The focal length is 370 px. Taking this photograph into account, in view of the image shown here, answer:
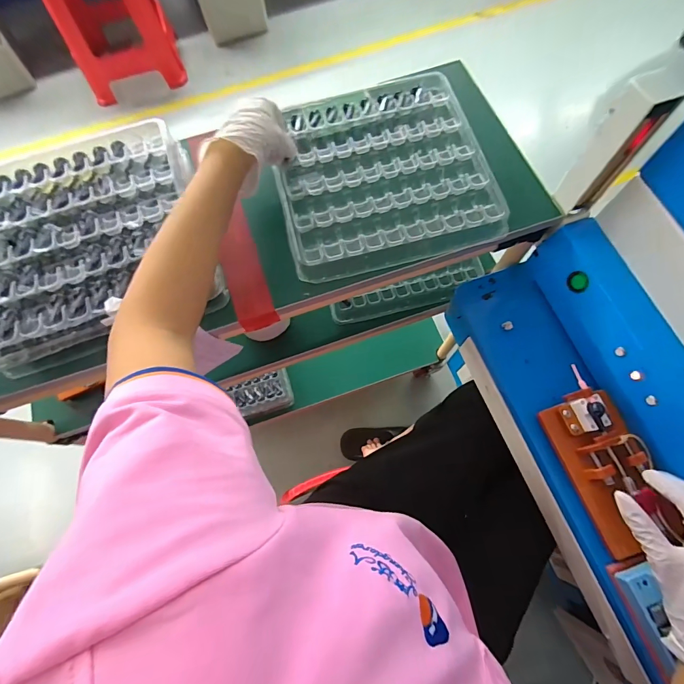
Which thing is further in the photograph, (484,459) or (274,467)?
(274,467)

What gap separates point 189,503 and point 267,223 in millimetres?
530

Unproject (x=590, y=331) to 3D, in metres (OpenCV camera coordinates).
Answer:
(0.304, -0.012, 0.452)

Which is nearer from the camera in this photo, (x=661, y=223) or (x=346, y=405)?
(x=661, y=223)

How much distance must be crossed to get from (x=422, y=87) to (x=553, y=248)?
277 millimetres

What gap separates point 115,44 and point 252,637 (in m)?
2.222

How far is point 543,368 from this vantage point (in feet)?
1.612

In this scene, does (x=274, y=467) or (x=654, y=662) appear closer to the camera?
(x=654, y=662)

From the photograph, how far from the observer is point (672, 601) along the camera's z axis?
1.096ft

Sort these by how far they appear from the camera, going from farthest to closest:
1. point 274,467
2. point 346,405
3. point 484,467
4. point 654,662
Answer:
point 346,405, point 274,467, point 484,467, point 654,662

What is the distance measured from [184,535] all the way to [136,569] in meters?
0.020

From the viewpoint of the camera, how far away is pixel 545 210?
18.65 inches

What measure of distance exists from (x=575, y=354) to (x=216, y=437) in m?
0.462

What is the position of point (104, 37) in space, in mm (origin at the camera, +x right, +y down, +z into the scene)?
(-989, -1266, 1538)

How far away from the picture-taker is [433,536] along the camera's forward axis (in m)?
0.411

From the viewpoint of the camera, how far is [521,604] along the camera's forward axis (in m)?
0.514

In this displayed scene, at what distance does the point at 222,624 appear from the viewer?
0.125 m

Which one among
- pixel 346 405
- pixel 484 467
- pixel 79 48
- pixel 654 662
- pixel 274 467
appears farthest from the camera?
pixel 79 48

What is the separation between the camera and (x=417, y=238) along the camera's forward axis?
0.431 m

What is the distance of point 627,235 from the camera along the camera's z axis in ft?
1.407

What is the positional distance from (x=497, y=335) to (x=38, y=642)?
51.4 cm

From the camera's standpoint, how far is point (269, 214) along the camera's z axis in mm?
610

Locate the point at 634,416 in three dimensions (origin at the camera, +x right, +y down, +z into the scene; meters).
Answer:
(0.339, 0.087, 0.428)
